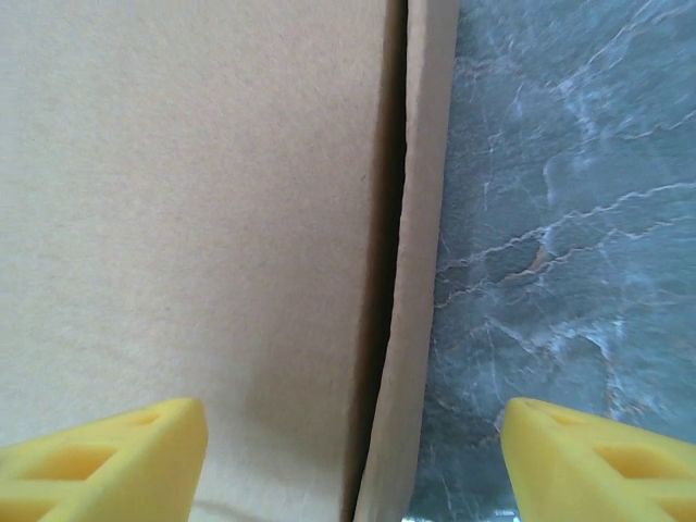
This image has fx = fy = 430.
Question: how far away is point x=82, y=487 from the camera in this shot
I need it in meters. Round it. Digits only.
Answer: 0.06

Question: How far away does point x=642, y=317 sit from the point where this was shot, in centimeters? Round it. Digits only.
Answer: 12

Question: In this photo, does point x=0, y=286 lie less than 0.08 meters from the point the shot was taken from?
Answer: no

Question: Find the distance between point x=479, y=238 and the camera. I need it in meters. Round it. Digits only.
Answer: 0.13

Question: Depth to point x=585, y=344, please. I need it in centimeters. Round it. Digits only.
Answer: 12

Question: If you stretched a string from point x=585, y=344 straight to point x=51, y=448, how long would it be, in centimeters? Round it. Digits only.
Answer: 13

